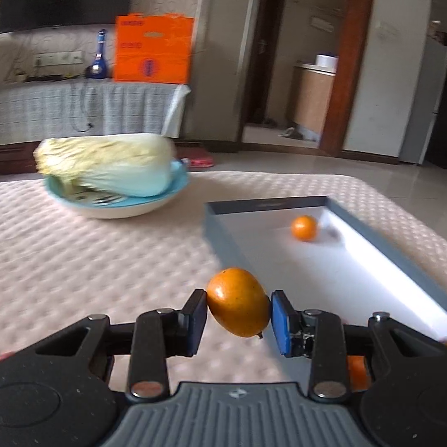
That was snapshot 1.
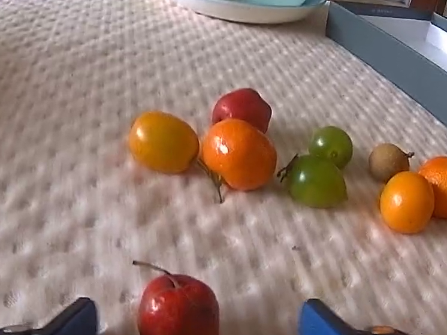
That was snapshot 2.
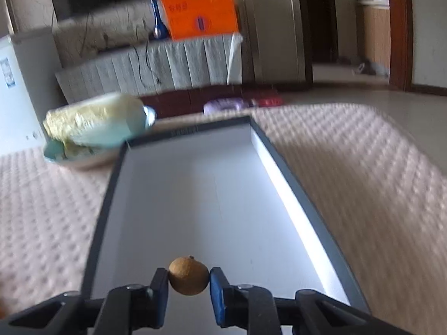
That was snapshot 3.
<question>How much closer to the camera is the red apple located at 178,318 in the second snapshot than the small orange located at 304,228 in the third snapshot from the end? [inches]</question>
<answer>8.1</answer>
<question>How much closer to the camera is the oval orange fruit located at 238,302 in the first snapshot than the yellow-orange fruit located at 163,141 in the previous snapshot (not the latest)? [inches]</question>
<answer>3.6</answer>
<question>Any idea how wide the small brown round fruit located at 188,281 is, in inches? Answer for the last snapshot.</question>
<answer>0.7</answer>
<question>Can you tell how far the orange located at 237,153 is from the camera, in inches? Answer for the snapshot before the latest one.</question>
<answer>8.7</answer>
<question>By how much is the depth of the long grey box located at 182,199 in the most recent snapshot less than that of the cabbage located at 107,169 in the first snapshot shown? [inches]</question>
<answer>2.2</answer>
